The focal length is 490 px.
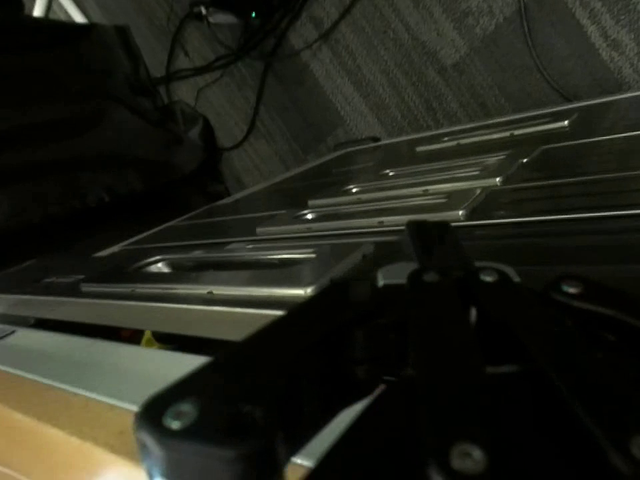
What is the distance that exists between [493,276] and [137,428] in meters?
0.089

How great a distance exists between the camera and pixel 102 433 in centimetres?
19.6

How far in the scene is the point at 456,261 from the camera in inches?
5.44

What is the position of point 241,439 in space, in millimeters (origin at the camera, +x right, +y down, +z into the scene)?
(-14, 36, 90)

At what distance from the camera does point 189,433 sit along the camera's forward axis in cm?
8.3

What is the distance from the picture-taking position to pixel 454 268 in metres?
0.134

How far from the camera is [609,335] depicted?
0.106 m

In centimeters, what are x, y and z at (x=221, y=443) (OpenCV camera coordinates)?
(-1.7, 3.6, 8.7)

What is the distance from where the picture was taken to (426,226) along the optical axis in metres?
0.166

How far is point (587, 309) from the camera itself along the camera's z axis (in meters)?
0.108

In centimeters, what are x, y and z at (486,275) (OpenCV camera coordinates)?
(4.4, 0.9, 12.6)

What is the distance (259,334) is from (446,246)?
0.228ft

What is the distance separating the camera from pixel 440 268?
133mm

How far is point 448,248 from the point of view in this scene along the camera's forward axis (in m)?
0.147
